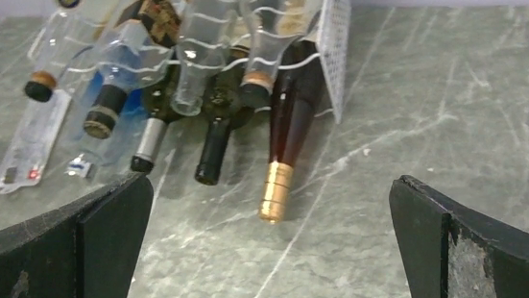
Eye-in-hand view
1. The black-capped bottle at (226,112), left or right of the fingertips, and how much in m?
Estimate: 0.069 m to the left.
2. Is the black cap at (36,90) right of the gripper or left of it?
Left, I think.
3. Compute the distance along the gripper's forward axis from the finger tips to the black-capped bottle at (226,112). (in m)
Close to 0.269 m.
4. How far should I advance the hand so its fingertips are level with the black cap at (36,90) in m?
About 0.247 m, forward only.
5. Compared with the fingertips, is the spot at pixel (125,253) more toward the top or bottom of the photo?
The spot at pixel (125,253) is nearer the bottom of the photo than the fingertips.
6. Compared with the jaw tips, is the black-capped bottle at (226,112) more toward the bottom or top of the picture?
The black-capped bottle at (226,112) is nearer the top of the picture than the jaw tips.
